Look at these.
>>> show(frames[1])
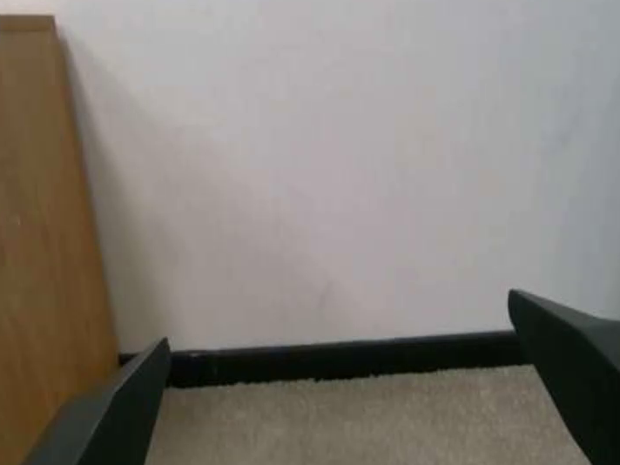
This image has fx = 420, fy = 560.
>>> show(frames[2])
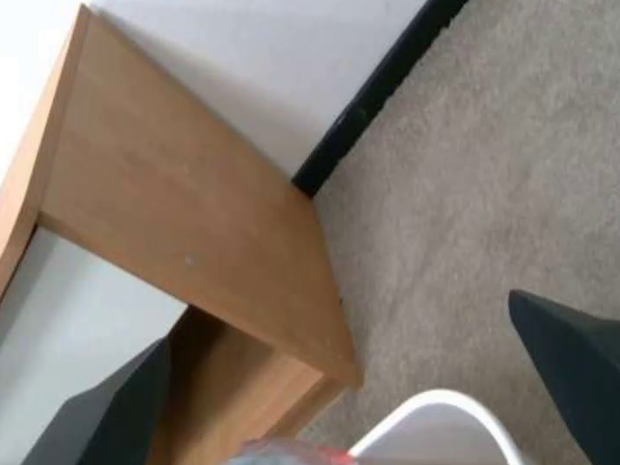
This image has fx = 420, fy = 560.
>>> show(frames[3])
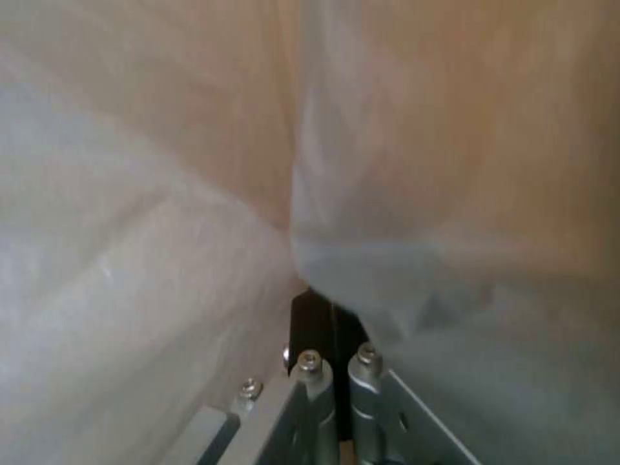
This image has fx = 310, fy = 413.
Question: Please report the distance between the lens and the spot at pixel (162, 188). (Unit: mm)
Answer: Approximately 140 millimetres

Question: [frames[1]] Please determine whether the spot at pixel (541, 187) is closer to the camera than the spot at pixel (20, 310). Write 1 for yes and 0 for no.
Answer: 0

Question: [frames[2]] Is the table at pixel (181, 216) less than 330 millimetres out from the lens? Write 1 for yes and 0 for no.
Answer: 0

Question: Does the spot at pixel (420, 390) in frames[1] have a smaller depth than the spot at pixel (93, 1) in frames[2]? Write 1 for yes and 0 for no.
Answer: 0

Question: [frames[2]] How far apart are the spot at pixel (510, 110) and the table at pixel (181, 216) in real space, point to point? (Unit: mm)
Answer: Approximately 429 millimetres

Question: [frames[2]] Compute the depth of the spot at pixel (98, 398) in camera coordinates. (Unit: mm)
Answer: Approximately 93 millimetres

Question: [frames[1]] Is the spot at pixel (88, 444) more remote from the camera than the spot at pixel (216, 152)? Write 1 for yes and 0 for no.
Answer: 0

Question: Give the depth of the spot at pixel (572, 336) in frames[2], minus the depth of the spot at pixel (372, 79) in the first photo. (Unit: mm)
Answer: -481 millimetres

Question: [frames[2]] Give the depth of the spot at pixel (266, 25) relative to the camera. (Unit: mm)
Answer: Approximately 630 millimetres

